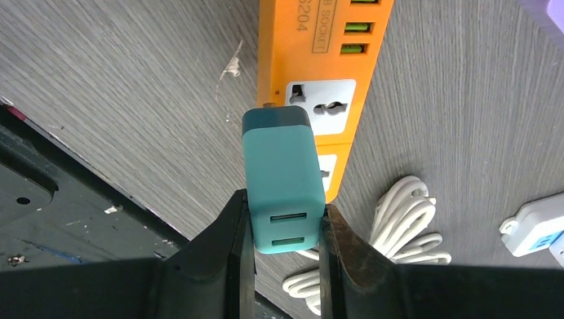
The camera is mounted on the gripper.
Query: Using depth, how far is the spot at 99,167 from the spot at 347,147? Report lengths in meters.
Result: 0.14 m.
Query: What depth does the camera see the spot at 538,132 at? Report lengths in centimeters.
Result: 29 cm.
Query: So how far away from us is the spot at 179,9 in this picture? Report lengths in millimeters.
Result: 156 mm.
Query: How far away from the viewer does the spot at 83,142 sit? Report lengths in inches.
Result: 8 in.
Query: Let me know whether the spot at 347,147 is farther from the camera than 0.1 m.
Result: Yes.
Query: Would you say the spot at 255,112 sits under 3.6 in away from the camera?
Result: No.
